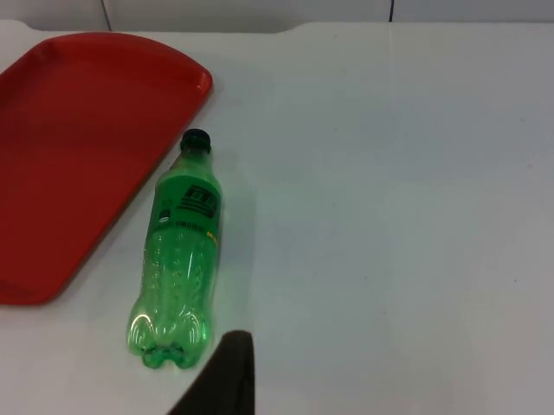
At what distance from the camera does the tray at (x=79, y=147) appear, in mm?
583 mm

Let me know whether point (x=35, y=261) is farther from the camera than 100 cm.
No

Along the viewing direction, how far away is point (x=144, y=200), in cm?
53.2 cm

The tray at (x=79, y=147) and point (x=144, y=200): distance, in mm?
115 mm

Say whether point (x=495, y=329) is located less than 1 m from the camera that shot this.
Yes

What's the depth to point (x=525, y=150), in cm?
55.5 cm

